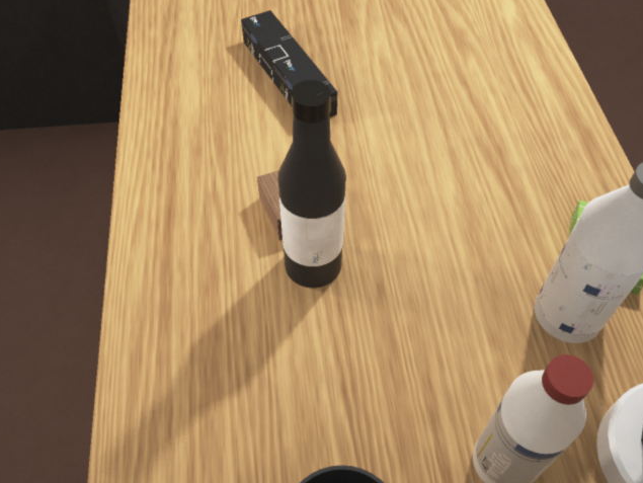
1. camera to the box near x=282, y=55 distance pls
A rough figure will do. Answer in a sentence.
The distance between the camera and the box near x=282, y=55 comes out to 32 inches.
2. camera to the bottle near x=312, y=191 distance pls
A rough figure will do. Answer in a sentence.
The distance between the camera and the bottle near x=312, y=191 comes out to 21 inches.
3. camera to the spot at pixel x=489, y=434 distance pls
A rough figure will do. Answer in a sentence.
The distance between the camera and the spot at pixel x=489, y=434 comes out to 20 inches.
